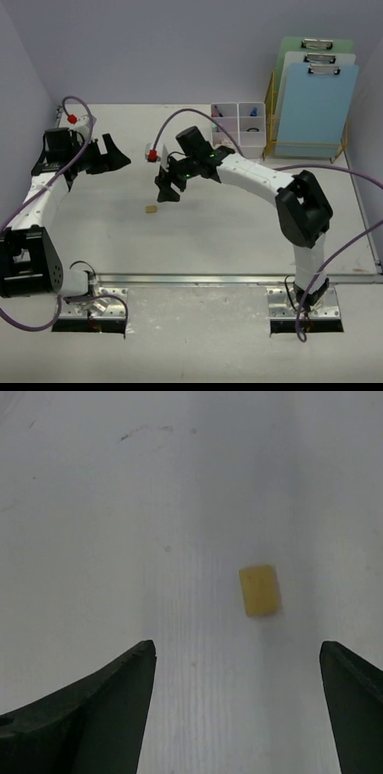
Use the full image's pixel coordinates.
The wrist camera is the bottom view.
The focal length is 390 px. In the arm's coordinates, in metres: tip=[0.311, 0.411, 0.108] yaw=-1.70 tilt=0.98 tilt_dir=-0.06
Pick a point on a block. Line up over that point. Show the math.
Block: at (260, 590)
Spot straight below the gripper: (256, 647)
Offset right in the image ≈ 0.004 m
Offset up in the image ≈ 0.038 m
Image right, in the arm's axes = (cos(yaw), sin(yaw)) = (cos(-1.70), sin(-1.70)) = (-0.129, -0.992)
Image up, in the arm's axes = (-sin(yaw), cos(yaw)) = (0.992, -0.129)
Move = offset right · image right + offset up · image up = 0.004 · (-0.129, -0.992) + 0.038 · (0.992, -0.129) = (0.037, -0.009) m
New position = tip + move = (0.311, 0.411) + (0.037, -0.009) = (0.348, 0.402) m
Distance to move = √(0.037² + (-0.009)²) = 0.038 m
Lined up before moving (within 0.02 m)? 0.038 ≥ 0.02, so no
